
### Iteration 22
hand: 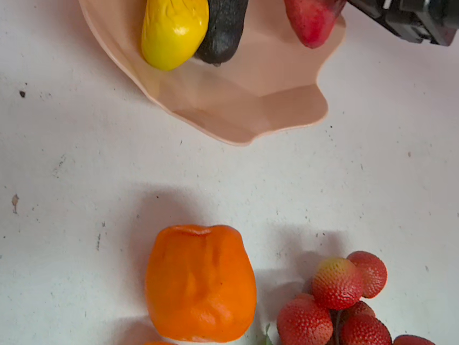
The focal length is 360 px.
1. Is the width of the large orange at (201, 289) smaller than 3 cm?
no

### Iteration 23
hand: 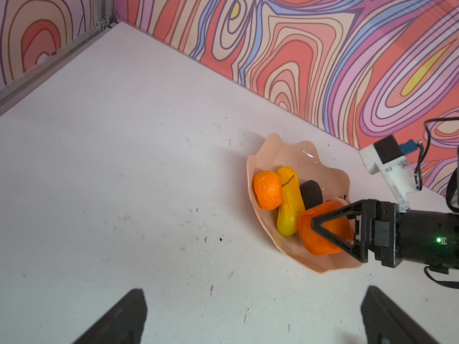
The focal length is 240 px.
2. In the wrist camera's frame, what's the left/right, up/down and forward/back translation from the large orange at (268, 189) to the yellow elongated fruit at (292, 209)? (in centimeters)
right: 3.8 cm, down: 3.0 cm and forward: 0.9 cm
